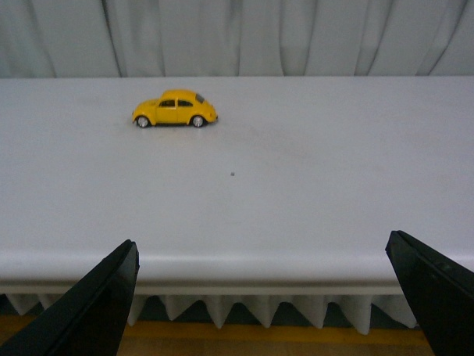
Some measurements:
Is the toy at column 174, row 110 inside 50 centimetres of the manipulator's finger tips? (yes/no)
Yes.
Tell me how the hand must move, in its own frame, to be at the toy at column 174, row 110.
Left by 8.4 centimetres, down by 8.5 centimetres, forward by 37.6 centimetres.
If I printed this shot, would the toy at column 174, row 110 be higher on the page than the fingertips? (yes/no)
Yes.
